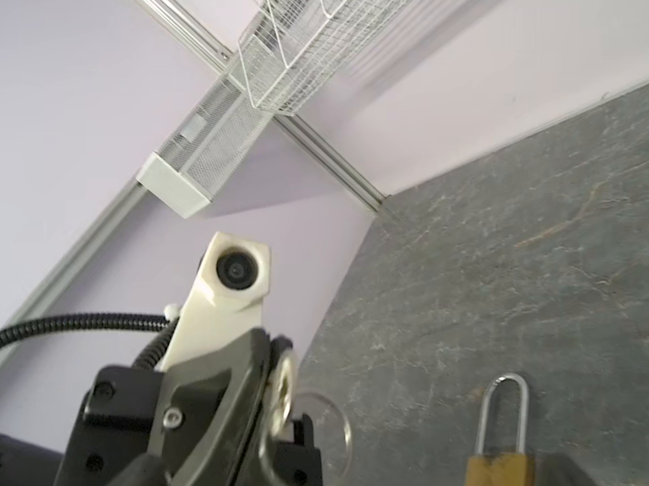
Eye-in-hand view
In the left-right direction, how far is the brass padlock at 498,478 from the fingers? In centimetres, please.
11.4 centimetres right
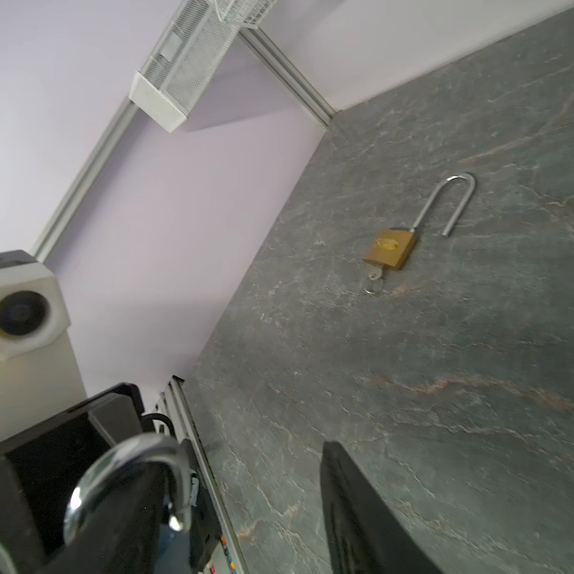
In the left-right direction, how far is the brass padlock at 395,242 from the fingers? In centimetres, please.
19.1 centimetres right
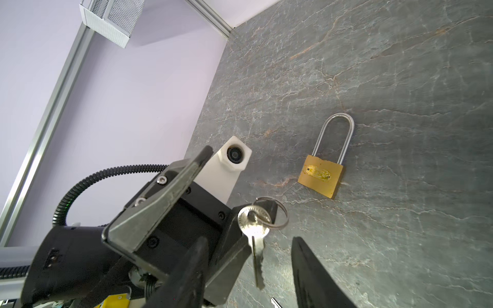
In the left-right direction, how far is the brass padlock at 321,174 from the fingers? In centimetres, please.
10.5 centimetres right
